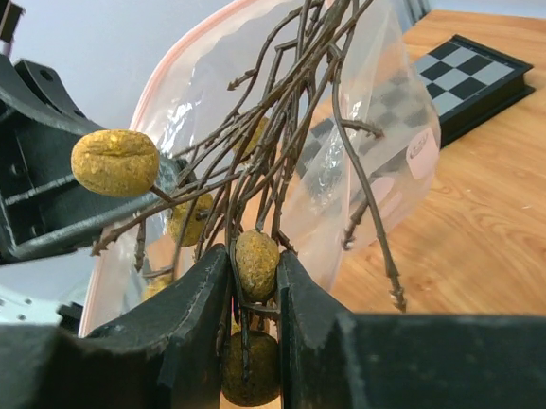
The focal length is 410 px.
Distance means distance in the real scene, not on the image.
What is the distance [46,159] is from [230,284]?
116mm

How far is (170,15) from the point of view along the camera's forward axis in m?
0.632

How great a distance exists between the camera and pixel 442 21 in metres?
0.737

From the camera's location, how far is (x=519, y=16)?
635 millimetres

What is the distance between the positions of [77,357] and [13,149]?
0.178 m

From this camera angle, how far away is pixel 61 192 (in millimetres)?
178

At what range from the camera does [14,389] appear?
1.33 inches

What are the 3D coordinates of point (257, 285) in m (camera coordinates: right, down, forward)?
(-0.004, 0.023, 0.117)

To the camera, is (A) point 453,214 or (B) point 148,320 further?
(A) point 453,214

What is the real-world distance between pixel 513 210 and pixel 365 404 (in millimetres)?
469

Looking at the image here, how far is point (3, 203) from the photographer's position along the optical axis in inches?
6.72

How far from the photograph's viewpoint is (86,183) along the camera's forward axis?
116mm

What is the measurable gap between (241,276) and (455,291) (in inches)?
13.75

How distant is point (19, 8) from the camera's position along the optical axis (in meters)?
0.224

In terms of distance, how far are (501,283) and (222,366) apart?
0.361 metres

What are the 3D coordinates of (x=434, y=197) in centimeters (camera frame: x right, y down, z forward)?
(19.5, -0.8, 49.0)

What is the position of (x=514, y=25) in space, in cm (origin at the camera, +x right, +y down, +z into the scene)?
(37.4, -27.9, 62.7)

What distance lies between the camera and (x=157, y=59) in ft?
2.137

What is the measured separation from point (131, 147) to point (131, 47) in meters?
0.589

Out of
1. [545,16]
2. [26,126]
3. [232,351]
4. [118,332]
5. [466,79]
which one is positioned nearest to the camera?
[118,332]

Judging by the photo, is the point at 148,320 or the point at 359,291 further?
the point at 359,291

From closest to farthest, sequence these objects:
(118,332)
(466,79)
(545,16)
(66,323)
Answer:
(118,332), (66,323), (466,79), (545,16)

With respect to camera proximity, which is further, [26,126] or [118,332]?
[26,126]
